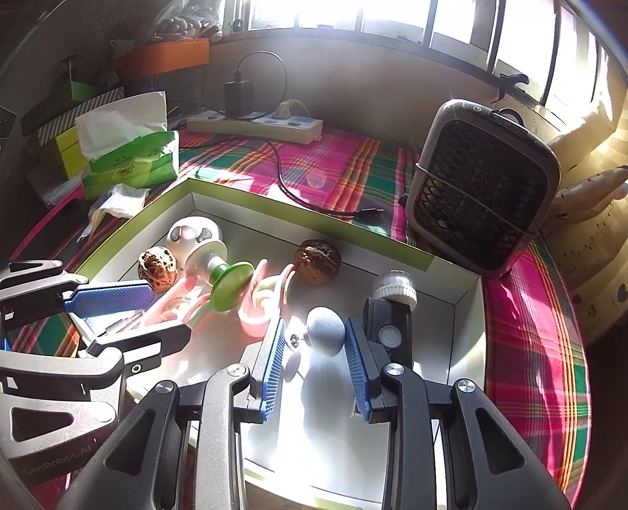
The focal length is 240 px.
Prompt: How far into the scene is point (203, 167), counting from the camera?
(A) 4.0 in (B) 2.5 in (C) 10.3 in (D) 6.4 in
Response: (C)

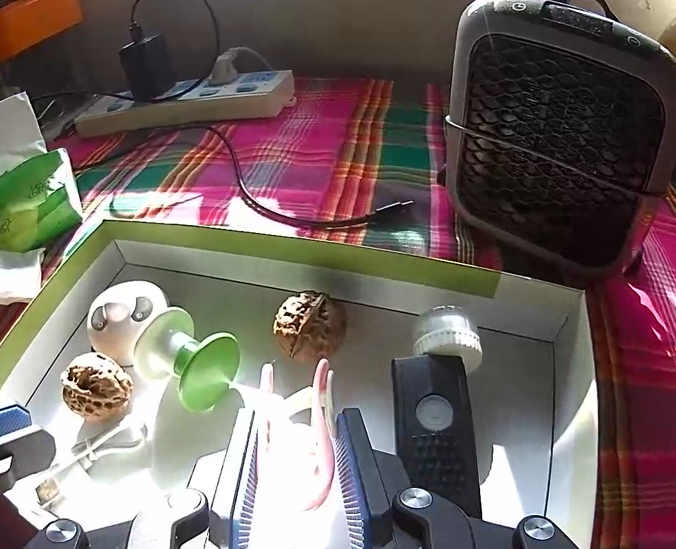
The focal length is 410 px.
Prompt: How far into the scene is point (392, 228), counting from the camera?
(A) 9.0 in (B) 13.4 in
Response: (A)

